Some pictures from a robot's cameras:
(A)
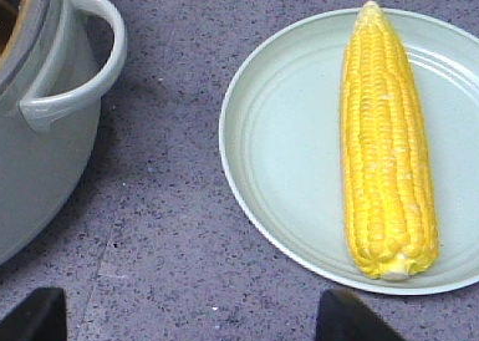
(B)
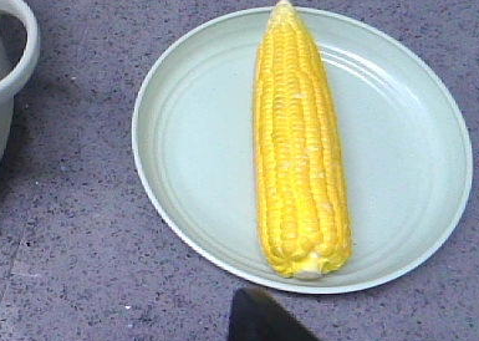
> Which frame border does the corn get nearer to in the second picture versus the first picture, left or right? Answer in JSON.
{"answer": "left"}
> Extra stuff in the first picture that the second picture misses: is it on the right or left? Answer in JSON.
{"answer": "left"}
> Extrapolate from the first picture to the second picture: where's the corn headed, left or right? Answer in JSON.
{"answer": "left"}
